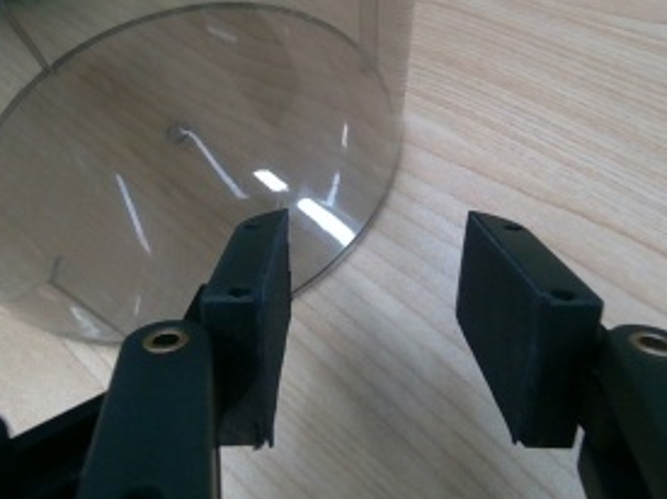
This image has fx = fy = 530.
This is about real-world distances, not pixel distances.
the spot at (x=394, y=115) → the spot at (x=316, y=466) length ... 105 millimeters.
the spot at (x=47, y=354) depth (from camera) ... 137 millimeters.
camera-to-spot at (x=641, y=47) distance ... 174 millimeters.
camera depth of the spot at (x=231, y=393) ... 75 millimeters.
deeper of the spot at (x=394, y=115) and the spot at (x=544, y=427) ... The spot at (x=394, y=115).
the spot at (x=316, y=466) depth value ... 118 millimeters.
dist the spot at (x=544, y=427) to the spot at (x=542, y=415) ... 2 millimeters.
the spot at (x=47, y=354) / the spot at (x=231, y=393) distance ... 87 millimeters.
